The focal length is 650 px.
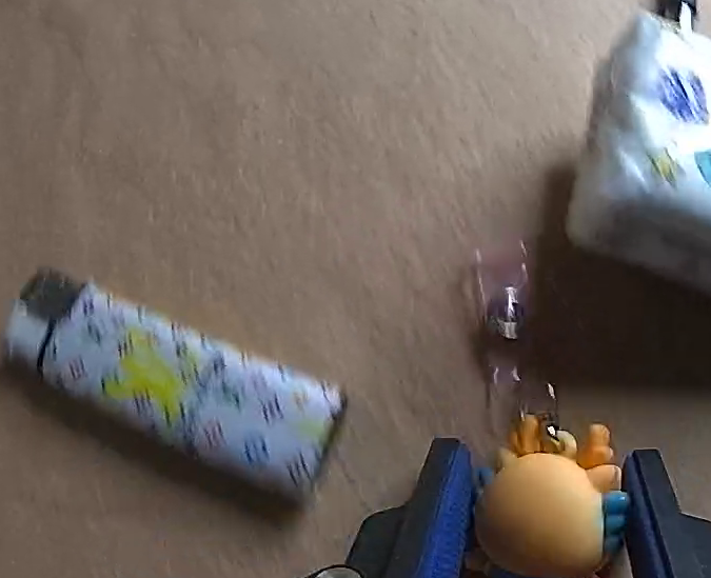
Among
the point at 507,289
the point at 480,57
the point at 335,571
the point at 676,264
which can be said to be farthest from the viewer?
the point at 480,57

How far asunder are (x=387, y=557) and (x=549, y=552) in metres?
0.030

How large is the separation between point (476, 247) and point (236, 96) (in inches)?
3.12

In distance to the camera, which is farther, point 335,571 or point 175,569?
point 175,569

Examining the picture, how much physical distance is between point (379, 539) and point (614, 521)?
0.042m

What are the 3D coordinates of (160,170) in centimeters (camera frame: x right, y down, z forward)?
(-5.3, -3.0, 16.5)

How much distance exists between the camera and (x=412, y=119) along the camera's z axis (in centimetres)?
16.4

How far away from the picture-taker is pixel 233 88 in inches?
6.84

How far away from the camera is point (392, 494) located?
0.424 feet

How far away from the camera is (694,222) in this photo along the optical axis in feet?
0.369

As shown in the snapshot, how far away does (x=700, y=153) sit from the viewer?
114mm

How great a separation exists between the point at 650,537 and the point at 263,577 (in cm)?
7.9

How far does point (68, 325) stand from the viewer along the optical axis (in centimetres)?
13.9

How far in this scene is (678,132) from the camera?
115mm

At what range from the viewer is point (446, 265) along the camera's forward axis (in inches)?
5.80

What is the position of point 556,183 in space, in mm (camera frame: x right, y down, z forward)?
(49, -26, 153)

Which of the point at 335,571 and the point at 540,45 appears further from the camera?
the point at 540,45

